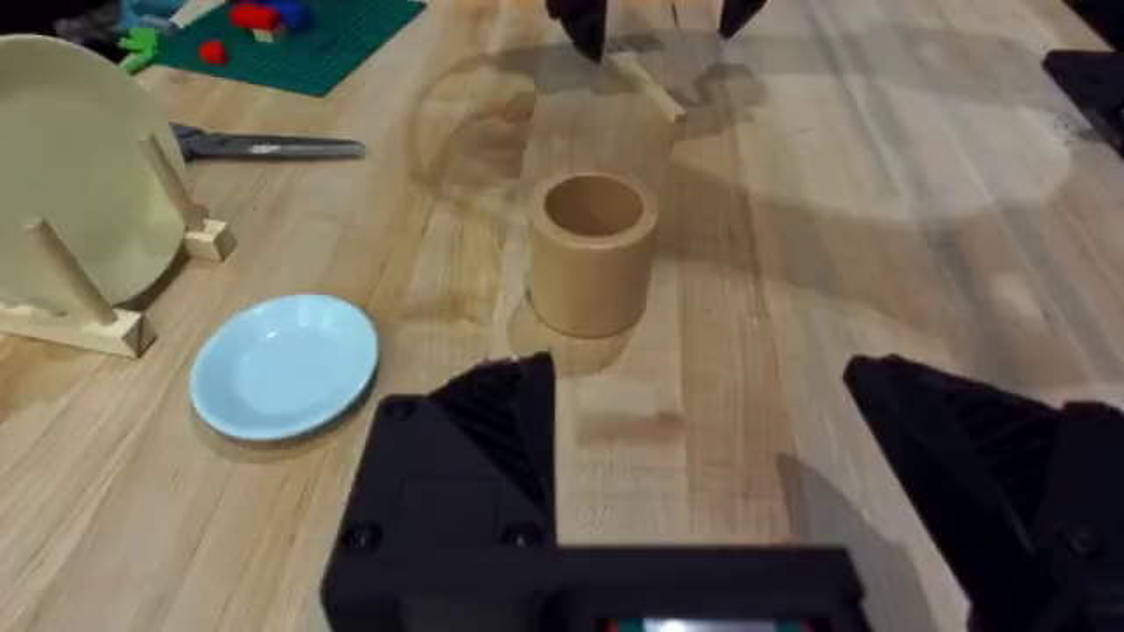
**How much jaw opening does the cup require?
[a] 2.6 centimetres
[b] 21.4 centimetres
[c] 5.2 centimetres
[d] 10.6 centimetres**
c

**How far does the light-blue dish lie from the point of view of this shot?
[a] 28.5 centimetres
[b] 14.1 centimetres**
a

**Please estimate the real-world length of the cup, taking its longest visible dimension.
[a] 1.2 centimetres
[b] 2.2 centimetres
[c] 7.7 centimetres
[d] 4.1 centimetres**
c

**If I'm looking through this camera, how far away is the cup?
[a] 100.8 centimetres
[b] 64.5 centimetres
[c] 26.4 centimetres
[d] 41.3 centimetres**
c

